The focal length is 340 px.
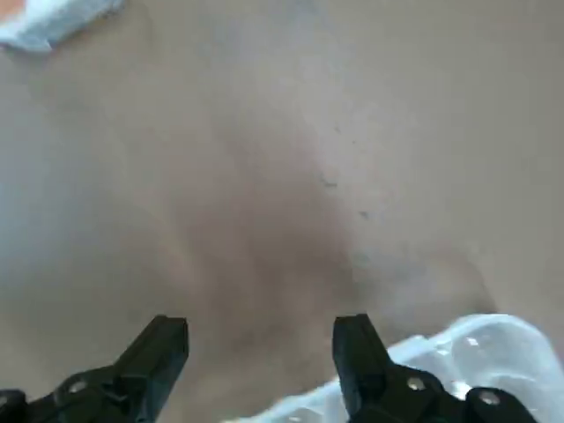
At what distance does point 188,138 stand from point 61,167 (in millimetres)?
100

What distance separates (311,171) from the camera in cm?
24.1

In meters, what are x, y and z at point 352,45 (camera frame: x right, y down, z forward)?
(0.045, -0.114, 0.227)

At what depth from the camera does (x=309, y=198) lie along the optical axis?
0.24 meters

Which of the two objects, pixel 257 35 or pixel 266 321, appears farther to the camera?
pixel 266 321

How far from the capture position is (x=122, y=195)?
252mm

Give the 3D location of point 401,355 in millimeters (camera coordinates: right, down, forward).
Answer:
(75, 91, 219)

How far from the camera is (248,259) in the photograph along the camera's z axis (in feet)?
0.83

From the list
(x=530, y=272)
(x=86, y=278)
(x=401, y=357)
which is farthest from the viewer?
(x=86, y=278)

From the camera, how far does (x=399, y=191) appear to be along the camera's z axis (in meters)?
0.24

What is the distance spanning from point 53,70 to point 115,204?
10.3 cm

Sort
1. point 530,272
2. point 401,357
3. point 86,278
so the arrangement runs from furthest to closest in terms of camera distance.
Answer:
point 86,278, point 530,272, point 401,357

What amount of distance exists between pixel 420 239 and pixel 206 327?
0.17 metres

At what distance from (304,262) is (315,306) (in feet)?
0.12

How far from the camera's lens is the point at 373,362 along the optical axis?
0.322 feet

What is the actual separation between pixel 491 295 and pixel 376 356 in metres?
0.19

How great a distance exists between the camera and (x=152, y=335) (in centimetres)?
11.2

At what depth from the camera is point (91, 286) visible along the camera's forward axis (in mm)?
266

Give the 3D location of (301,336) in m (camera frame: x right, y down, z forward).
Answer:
(0.013, 0.093, 0.261)

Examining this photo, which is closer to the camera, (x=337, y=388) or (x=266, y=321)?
(x=337, y=388)

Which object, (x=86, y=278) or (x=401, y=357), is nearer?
(x=401, y=357)

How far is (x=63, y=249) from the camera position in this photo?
262mm

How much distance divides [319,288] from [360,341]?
0.14 meters
